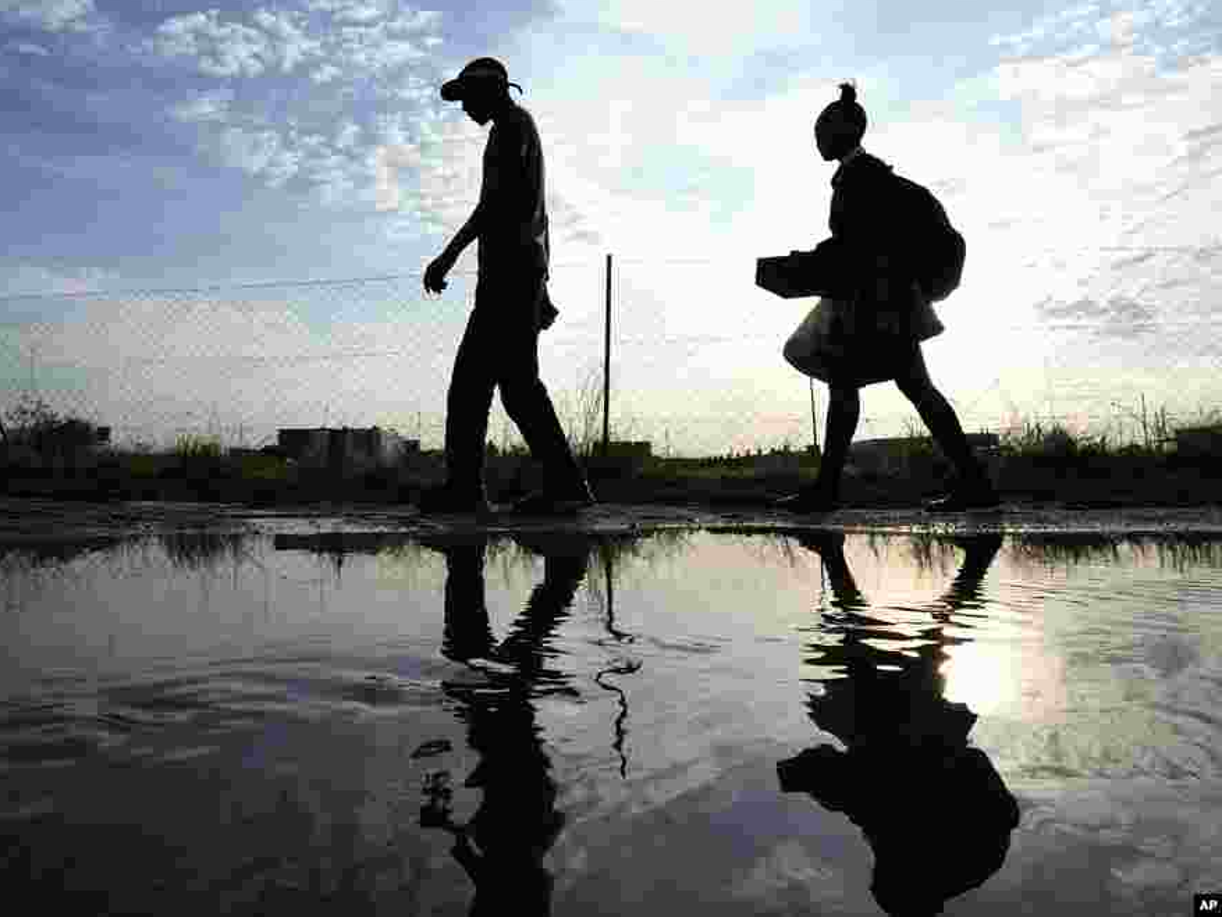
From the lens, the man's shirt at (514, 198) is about 15.2 feet away.
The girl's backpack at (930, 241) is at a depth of 16.0 feet.
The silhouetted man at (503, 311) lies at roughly 15.3 feet from the camera.
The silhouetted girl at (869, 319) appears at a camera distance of 15.9 feet.
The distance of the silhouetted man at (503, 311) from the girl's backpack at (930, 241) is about 5.6 feet.
